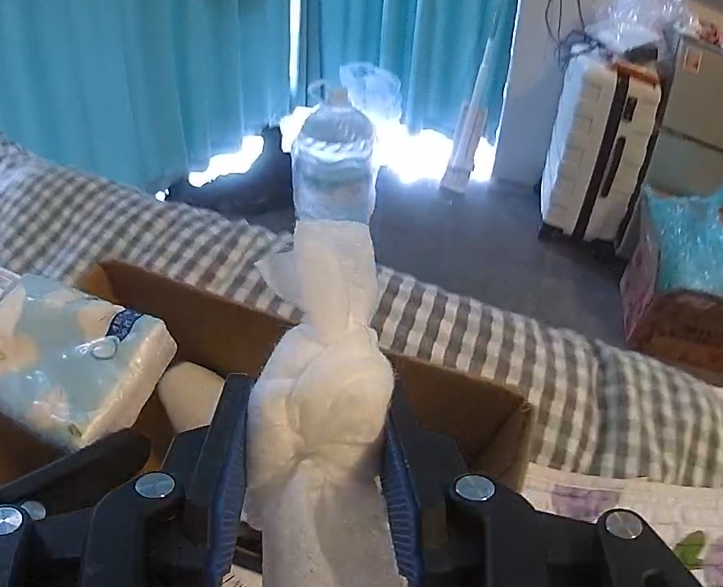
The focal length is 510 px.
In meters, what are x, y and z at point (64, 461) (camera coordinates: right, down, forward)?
(-0.080, 0.048, 0.116)

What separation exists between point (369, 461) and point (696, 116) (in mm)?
1597

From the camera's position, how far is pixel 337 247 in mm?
125

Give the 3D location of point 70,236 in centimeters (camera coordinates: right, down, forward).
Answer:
(-26.7, -5.0, 41.0)

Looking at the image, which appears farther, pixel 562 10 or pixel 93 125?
pixel 562 10

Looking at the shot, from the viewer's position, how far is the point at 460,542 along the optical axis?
0.234ft

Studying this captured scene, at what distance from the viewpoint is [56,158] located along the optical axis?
3.568ft

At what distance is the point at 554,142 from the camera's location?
1639mm

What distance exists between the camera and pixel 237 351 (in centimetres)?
24.3

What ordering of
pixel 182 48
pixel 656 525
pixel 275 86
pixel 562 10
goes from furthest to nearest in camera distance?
pixel 275 86 → pixel 562 10 → pixel 182 48 → pixel 656 525

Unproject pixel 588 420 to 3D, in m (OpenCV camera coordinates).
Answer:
(0.158, 0.089, 0.319)

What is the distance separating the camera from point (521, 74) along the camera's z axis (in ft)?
5.60

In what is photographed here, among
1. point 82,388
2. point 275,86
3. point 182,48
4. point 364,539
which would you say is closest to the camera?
point 364,539

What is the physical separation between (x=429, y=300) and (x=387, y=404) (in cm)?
26.2

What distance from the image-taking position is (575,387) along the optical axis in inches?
13.28

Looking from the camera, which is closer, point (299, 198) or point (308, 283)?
point (308, 283)

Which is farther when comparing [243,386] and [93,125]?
[93,125]

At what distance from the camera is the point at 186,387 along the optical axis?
245 mm

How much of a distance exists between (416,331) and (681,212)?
1.18 metres

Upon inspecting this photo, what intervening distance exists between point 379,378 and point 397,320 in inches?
9.60

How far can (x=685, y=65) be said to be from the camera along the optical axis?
1140mm

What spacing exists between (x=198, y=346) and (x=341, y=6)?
6.418 ft

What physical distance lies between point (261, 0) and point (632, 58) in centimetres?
130.2
